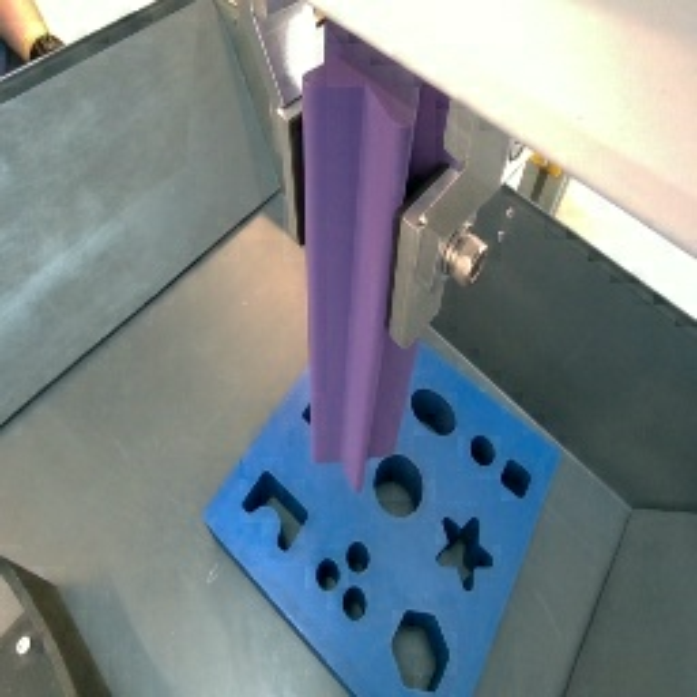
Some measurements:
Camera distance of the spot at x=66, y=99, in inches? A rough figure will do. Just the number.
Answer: 18
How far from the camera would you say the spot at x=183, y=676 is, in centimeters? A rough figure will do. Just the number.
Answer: 35
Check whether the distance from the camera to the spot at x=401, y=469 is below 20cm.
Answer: no
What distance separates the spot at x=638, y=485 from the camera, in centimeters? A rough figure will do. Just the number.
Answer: 40
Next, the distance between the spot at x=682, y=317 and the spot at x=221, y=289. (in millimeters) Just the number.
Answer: 458
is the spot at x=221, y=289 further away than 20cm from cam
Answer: yes
